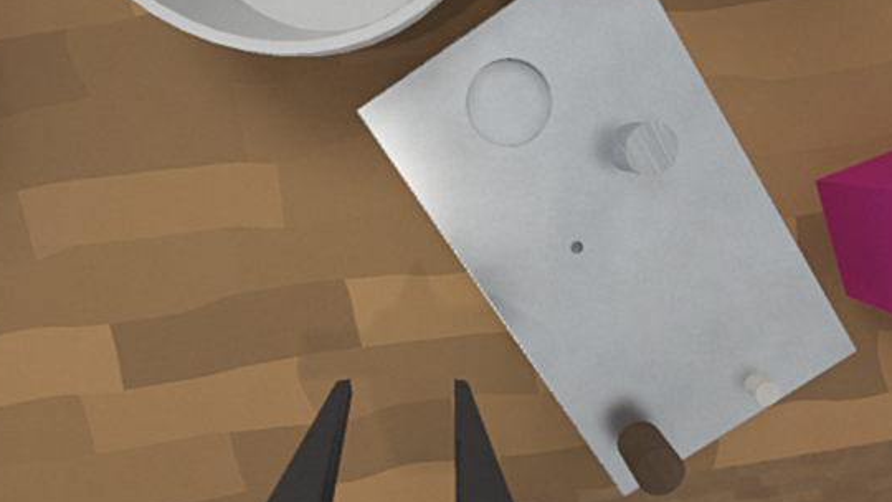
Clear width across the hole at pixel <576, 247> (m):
0.004
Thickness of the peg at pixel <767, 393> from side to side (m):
0.008
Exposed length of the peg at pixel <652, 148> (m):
0.015
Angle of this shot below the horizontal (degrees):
77
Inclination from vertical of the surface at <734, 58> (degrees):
90
